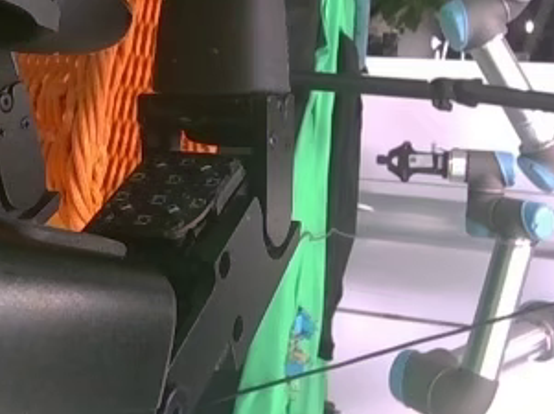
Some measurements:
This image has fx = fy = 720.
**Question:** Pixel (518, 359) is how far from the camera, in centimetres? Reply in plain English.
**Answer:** In camera coordinates, pixel (518, 359) has a depth of 171.4 centimetres.

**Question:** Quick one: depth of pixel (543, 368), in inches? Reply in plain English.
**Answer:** Pixel (543, 368) sits 79.5 inches from the camera.

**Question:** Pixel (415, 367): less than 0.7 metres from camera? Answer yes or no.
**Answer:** No

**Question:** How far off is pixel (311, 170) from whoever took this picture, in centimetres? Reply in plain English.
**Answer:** Seen from the camera, pixel (311, 170) lies at a depth of 100.0 centimetres.

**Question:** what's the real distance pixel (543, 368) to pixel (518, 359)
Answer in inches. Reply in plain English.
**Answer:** Straight-line distance, pixel (543, 368) to pixel (518, 359): 13.8 inches.

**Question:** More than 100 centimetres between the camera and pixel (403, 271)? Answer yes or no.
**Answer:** Yes

